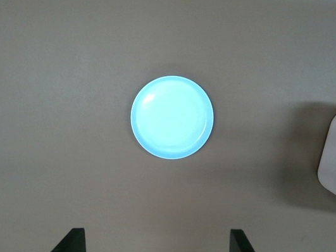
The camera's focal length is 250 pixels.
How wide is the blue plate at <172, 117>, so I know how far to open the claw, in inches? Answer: 7.4
